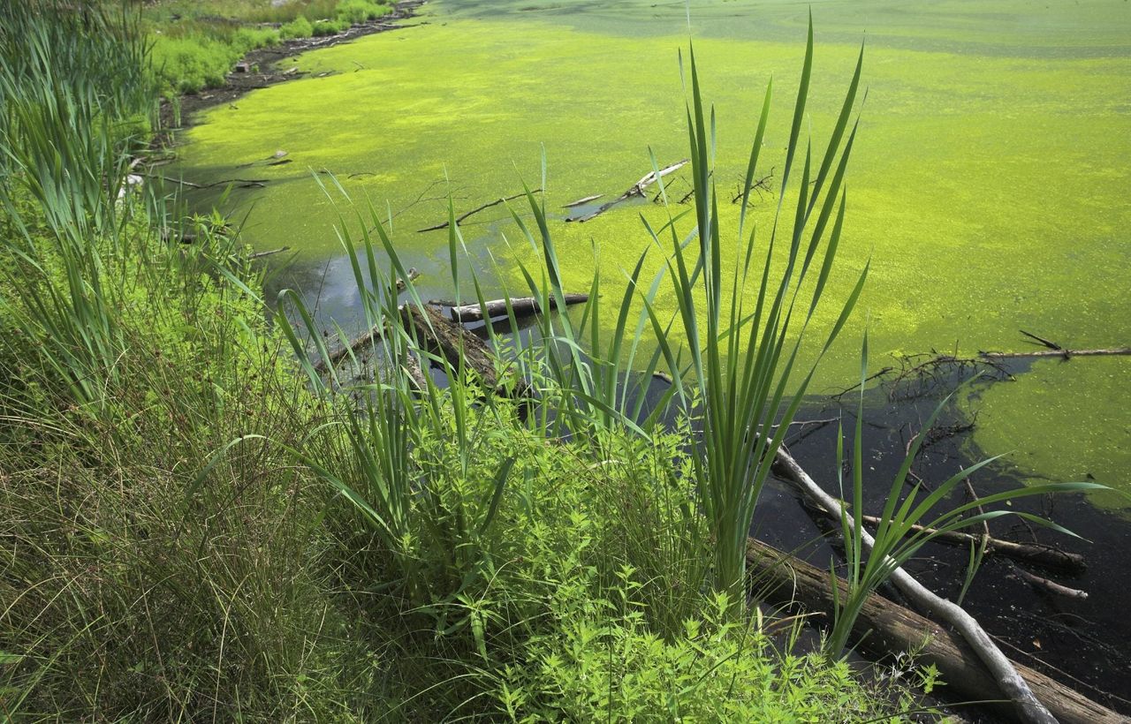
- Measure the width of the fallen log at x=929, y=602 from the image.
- 7.7 cm
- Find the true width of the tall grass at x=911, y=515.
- 85.8 cm
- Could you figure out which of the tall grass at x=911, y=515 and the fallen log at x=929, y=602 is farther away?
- The fallen log
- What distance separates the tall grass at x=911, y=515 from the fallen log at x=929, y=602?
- 114.0 cm
